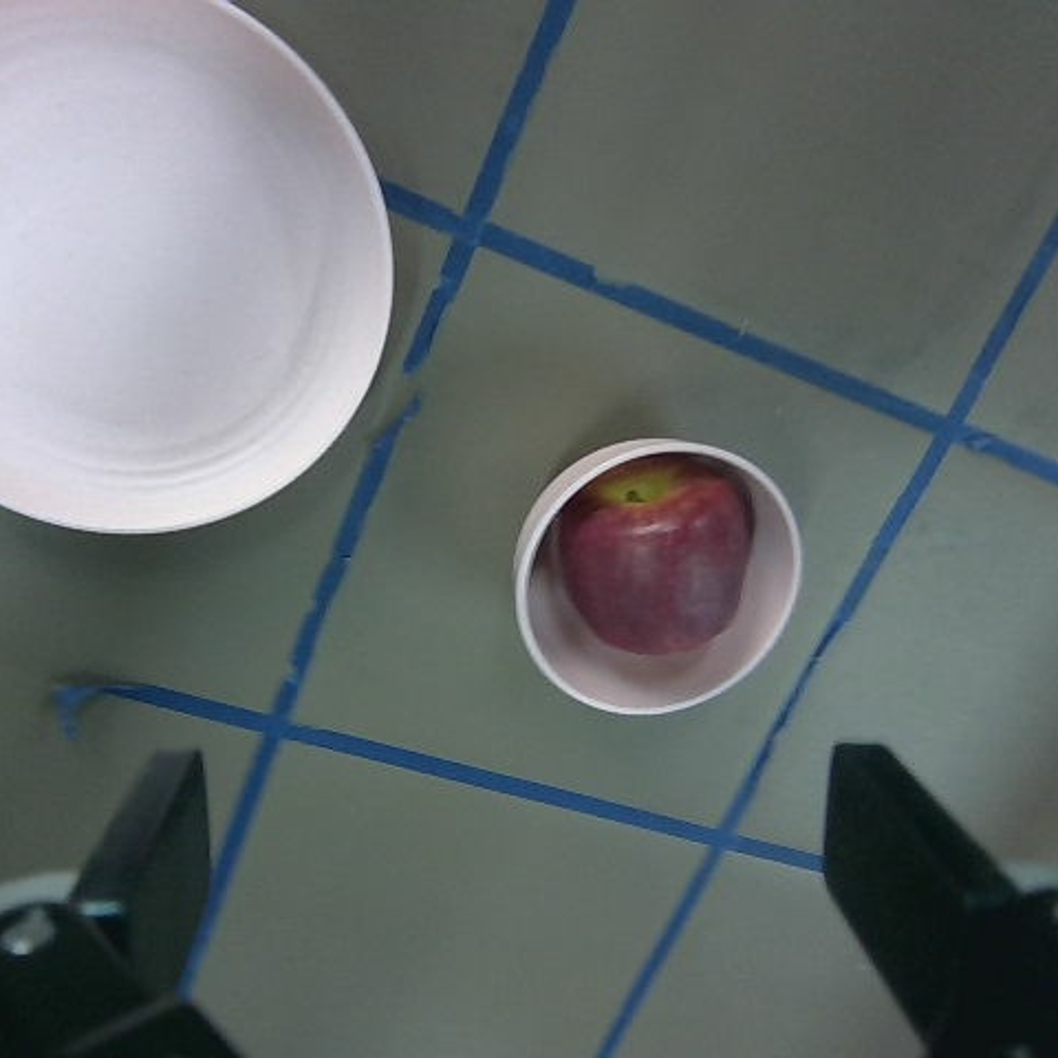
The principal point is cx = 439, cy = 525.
Q: Compute the position of the apple relative to the camera in centimetres. Axis convention: x right, y down, z forward.
A: (8.4, 0.8, 40.3)
